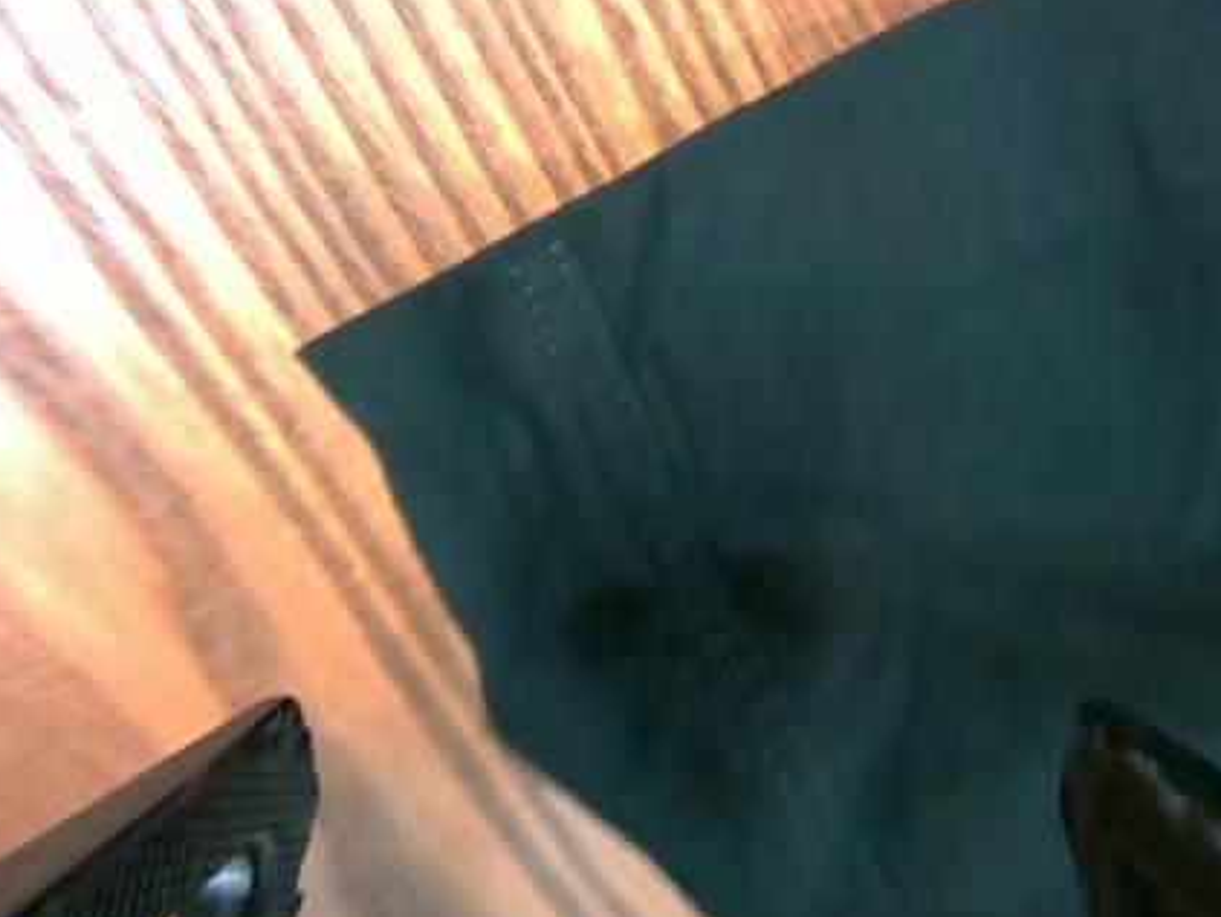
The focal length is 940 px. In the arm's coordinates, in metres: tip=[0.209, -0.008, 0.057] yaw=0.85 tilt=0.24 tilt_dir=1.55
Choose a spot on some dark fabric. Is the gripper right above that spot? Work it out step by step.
Dark fabric: pixel (1051, 383)
Spot straight below the gripper: (615, 488)
Gap right in the image ≈ 0.080 m
Gap up in the image ≈ 0.015 m
Image right, in the arm's axes = (cos(yaw), sin(yaw)) = (cos(0.85), sin(0.85)) = (0.660, 0.751)
Image up, in the arm's axes = (-sin(yaw), cos(yaw)) = (-0.751, 0.660)
Move = gap right * image right + gap up * image up = 0.080 * (0.660, 0.751) + 0.015 * (-0.751, 0.660) = (0.042, 0.070) m
Goal = tip + move = (0.209, -0.008) + (0.042, 0.070) = (0.251, 0.062) m
Length of the move = sqrt(0.042^2 + 0.070^2) = 0.082 m
Lined up (within 0.02 m)? 0.082 >= 0.02, so no
